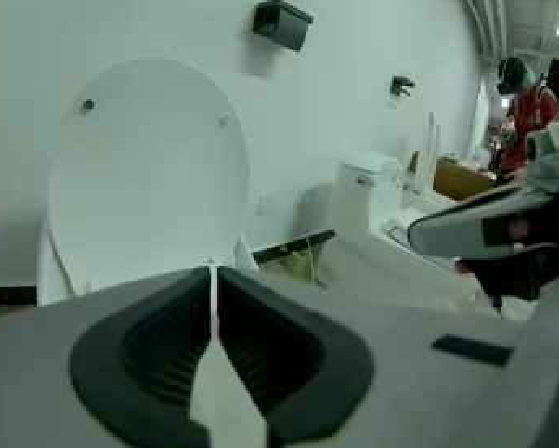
Checking: how far is pixel (136,320) from my camera right now? A rough figure will do.
65 mm.

what depth is the upright lid at (153,164) at
A rough figure will do.
362 mm.

the depth at pixel (294,257)? A rough figure will do.
1294 mm.

Please tell me the depth of pixel (287,211) as seen from the camera. A rough figure will do.
1225 mm.

What's the distance between pixel (342,262) and the upright lid at (153,164)? A rough figure will do.
1020 mm.

How far does pixel (94,120) sit from pixel (294,257)? A rough figure will do.
1126 mm.

Is the distance from the camera to pixel (114,317) greater than the distance to pixel (342,262)?
No.

